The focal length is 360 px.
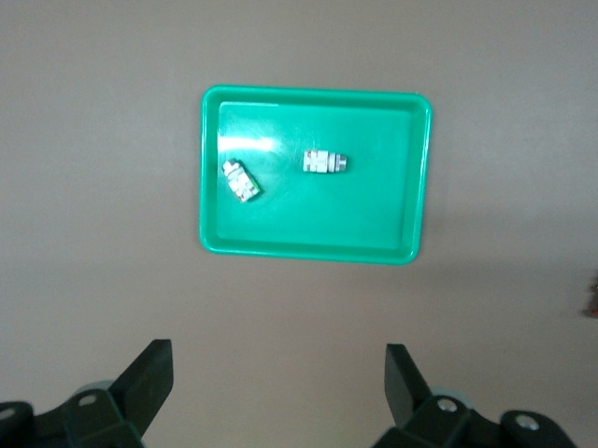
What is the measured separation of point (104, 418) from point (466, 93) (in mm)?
591

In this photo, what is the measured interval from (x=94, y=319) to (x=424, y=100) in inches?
25.00

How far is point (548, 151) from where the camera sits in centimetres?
54.7

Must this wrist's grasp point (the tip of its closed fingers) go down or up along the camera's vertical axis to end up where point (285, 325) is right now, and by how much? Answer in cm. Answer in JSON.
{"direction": "down", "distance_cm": 9.9}

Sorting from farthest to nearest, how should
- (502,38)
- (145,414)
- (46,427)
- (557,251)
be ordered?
(557,251) > (502,38) > (145,414) > (46,427)

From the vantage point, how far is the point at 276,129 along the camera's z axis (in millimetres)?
555

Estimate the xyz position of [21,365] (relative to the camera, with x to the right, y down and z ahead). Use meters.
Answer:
(-0.490, 0.240, 0.628)

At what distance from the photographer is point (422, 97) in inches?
20.31

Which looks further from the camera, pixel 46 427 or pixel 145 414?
pixel 145 414

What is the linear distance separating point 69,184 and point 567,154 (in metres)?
0.781

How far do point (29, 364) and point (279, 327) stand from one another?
1.464ft

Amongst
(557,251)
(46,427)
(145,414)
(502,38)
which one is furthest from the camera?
(557,251)

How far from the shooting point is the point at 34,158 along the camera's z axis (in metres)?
0.575

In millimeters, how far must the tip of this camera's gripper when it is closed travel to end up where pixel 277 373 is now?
489

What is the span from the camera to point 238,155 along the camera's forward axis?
22.17 inches

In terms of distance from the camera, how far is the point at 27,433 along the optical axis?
3.82 inches

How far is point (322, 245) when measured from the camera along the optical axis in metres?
0.575

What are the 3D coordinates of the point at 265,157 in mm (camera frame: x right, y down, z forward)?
(-56, -110, 562)

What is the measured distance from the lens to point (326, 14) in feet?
1.736

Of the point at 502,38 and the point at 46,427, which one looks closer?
the point at 46,427

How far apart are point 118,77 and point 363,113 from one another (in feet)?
1.249

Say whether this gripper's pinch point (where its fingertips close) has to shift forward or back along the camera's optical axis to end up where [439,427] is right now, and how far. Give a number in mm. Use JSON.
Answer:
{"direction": "back", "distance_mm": 70}

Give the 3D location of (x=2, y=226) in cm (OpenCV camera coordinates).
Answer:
(-49.5, -0.3, 59.3)

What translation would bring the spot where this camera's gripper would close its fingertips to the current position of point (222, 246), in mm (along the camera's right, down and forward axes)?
(-113, -33, 401)

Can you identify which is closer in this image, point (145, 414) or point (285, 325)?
point (145, 414)

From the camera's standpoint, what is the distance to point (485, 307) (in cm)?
58.5

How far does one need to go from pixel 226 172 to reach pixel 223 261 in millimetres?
148
